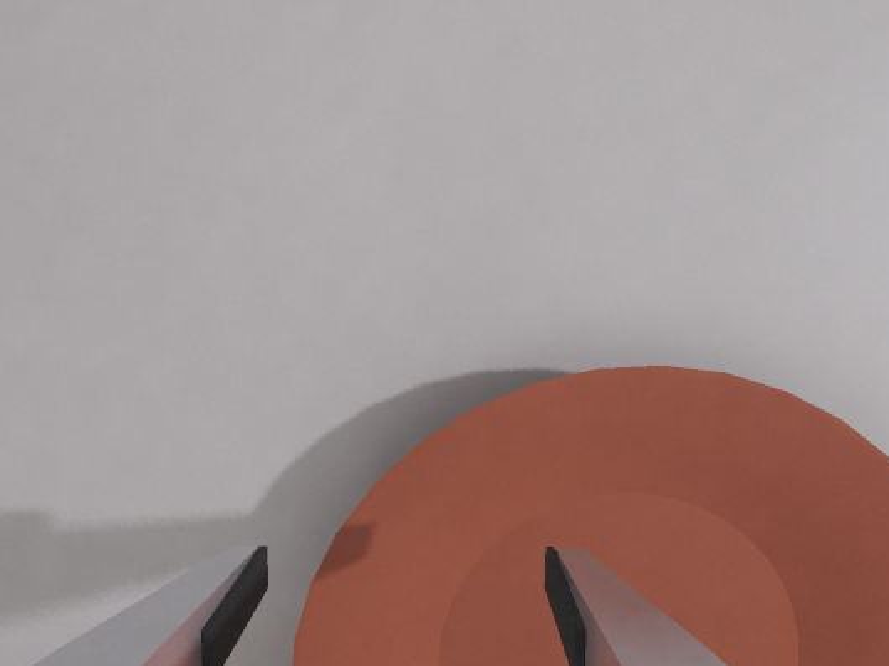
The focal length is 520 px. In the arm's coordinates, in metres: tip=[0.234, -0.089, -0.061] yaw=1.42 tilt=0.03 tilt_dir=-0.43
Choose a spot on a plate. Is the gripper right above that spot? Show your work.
Plate: pixel (675, 519)
Where the gripper would land: (416, 504)
Gap right in the picture ≈ 0.096 m
Gap up in the picture ≈ -0.011 m
Picture right, in the arm's axes = (cos(yaw), sin(yaw)) = (cos(1.42), sin(1.42)) = (0.150, 0.989)
Picture up, in the arm's axes = (-sin(yaw), cos(yaw)) = (-0.989, 0.150)
Move = gap right · picture right + gap up · picture up = 0.096 · (0.150, 0.989) + (-0.011) · (-0.989, 0.150) = (0.025, 0.093) m
Goal = tip + move = (0.234, -0.089) + (0.025, 0.093) = (0.259, 0.004) m
Length of the move = √(0.025² + 0.093²) = 0.096 m
Lined up (within 0.02 m)? 0.096 ≥ 0.02, so no
